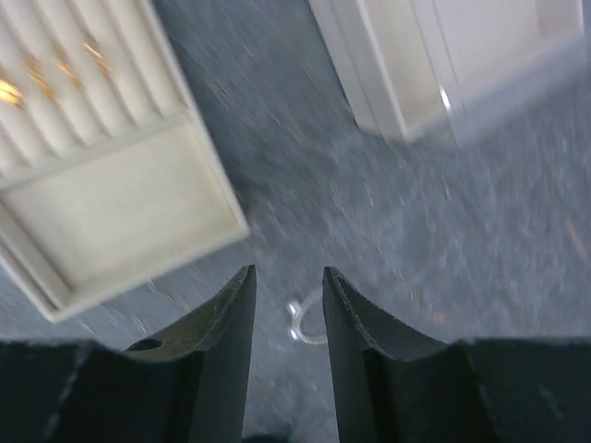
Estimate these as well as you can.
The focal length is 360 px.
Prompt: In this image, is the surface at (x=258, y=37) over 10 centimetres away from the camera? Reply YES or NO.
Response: YES.

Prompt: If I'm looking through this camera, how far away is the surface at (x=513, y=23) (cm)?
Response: 22.7 centimetres, roughly.

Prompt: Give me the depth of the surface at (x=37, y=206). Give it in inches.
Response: Roughly 8.6 inches.

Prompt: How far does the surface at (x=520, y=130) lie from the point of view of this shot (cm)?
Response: Roughly 31.4 centimetres.

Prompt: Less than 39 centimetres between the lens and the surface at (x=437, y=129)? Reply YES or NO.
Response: YES.

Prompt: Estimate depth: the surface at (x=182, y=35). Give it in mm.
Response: Looks like 213 millimetres.

